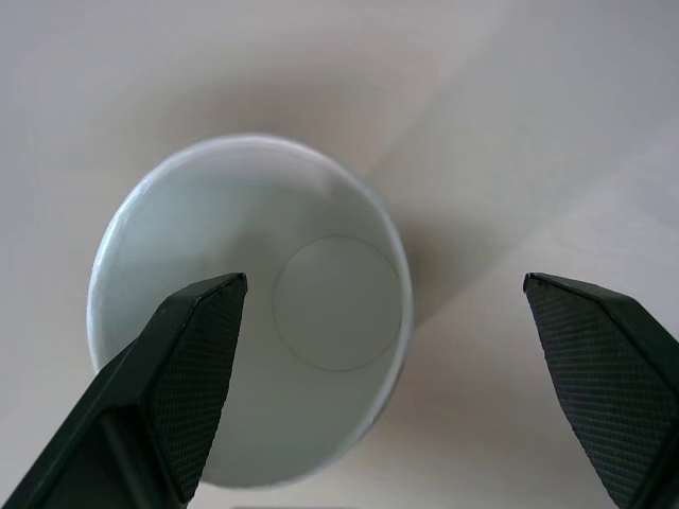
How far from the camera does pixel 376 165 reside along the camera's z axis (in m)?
0.174

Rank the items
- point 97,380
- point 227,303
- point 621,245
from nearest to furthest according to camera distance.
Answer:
point 97,380, point 227,303, point 621,245

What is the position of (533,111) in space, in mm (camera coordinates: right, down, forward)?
(75, -56, 161)

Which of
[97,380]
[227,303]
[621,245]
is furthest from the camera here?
[621,245]

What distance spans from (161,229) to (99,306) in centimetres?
2.6

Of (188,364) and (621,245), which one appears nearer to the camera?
(188,364)

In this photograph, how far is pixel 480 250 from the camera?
0.161m

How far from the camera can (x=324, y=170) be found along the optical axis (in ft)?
0.358

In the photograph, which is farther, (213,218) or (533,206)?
(533,206)

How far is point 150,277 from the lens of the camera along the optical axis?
113 millimetres

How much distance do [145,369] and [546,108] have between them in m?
0.164

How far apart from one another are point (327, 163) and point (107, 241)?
2.32 inches

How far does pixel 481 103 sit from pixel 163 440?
0.525 feet

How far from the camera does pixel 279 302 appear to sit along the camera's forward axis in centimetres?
17.5

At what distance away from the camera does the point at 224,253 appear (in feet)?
0.395

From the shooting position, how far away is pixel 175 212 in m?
0.115

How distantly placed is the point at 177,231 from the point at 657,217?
16.1 cm

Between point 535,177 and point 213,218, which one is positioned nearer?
point 213,218

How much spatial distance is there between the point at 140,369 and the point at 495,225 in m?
0.137

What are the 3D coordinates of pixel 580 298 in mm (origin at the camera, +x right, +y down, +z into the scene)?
(46, 8, 80)

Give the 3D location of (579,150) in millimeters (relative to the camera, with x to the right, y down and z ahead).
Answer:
(90, -40, 156)

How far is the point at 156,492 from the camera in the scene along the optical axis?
62 mm

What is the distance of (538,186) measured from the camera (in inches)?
6.25
